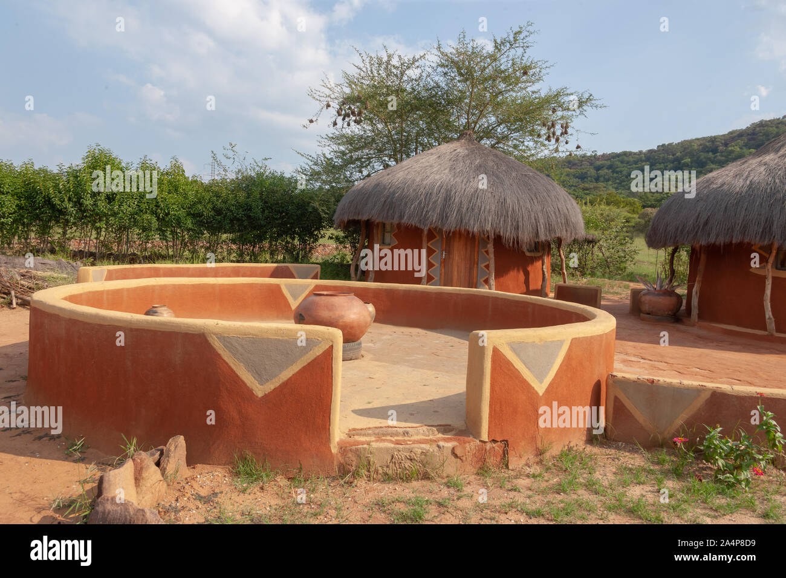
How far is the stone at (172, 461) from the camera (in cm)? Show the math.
Endpoints: (171, 437), (174, 480)
Actual size: about 25.3 cm
Apparent size = sqrt((174 - 171)^2 + (480 - 437)^2) = 43 px
Focal length: about 540 px
Distance = focal length * actual size / apparent size = 540 * 25.3 / 43 = 317.7 cm
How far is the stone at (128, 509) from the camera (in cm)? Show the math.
Endpoints: (87, 521), (164, 522)
Actual size: about 36.7 cm
Apparent size = sqrt((164 - 87)^2 + (522 - 521)^2) = 77 px
Distance = focal length * actual size / apparent size = 540 * 36.7 / 77 = 257.4 cm
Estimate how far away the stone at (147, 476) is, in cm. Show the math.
Endpoints: (144, 451), (152, 508)
Actual size: about 30.8 cm
Apparent size = sqrt((152 - 144)^2 + (508 - 451)^2) = 58 px
Distance = focal length * actual size / apparent size = 540 * 30.8 / 58 = 286.8 cm
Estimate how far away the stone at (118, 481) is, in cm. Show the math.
Endpoints: (130, 458), (130, 501)
Actual size: about 21.7 cm
Apparent size = 501 - 458 = 43 px
Distance = focal length * actual size / apparent size = 540 * 21.7 / 43 = 272.5 cm
